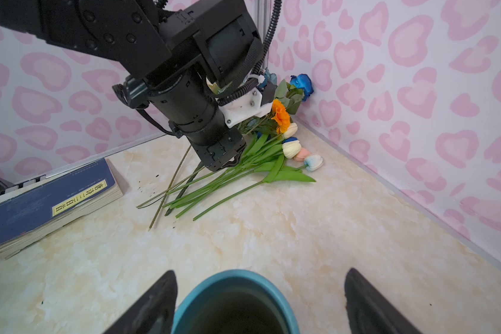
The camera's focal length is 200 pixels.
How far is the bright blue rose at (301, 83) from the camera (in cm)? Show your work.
Real size ≈ 5.8 cm
Edge pixels: (297, 76), (310, 95)
Size in pixels = √((310 − 297)² + (95 − 76)²) = 23 px
Depth = focal length × real size ÷ size in pixels = 200 × 5.8 ÷ 23 = 50.4 cm
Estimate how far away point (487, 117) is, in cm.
30.7
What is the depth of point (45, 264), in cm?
32.2
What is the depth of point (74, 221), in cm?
37.2
